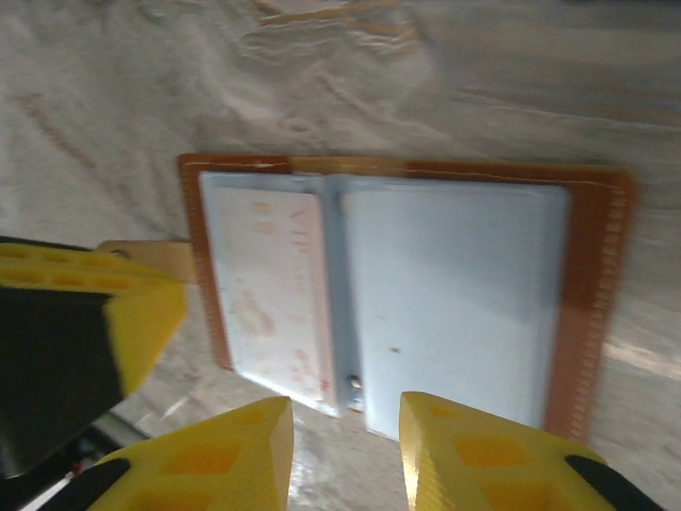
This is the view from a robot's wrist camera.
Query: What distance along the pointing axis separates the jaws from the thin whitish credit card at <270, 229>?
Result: Roughly 7.3 cm.
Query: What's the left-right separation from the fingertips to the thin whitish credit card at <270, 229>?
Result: 2.7 cm left.
